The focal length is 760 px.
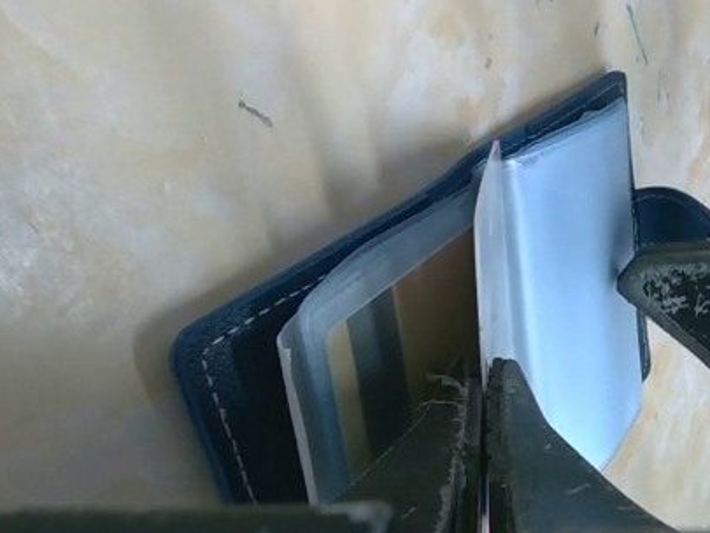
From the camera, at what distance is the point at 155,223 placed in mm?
112

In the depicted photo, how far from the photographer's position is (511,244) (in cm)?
16.6

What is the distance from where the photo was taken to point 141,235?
0.110 meters

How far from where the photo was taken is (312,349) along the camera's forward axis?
123 millimetres

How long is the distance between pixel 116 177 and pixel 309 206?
35mm

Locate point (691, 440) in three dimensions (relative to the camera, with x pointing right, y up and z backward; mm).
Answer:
(151, -79, -320)

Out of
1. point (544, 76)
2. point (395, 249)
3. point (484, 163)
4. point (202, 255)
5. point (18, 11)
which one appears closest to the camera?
point (18, 11)

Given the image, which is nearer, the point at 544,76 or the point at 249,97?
the point at 249,97

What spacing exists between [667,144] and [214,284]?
193 mm

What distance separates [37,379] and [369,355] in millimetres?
54

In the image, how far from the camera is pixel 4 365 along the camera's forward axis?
99 mm

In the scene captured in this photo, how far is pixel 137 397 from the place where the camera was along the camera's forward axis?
0.372ft

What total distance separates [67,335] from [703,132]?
25.8 cm

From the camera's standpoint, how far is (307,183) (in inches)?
5.19

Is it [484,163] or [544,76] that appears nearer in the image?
[484,163]

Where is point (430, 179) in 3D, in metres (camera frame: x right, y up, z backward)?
(0.016, 0.018, -0.156)

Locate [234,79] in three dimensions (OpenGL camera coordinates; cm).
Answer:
(-1.8, 2.8, -11.9)

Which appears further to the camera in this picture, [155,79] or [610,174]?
[610,174]

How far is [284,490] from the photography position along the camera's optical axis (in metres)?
0.127

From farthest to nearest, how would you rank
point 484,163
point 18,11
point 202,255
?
point 484,163 > point 202,255 > point 18,11

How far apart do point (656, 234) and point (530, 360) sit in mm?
69

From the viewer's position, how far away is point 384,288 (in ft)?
0.454
